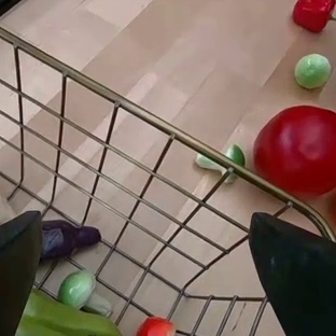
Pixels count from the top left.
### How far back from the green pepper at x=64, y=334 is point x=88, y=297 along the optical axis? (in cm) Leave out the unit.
3.2

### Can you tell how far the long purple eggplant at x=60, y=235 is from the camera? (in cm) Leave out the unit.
21.8

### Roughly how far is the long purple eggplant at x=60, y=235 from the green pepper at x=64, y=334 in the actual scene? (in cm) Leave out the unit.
6.0

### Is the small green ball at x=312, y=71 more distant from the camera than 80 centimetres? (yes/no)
No.

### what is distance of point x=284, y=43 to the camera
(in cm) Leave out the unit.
37.4

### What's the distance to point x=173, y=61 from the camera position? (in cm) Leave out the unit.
33.4

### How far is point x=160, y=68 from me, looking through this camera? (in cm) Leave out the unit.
32.7

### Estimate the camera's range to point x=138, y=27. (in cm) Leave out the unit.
34.2

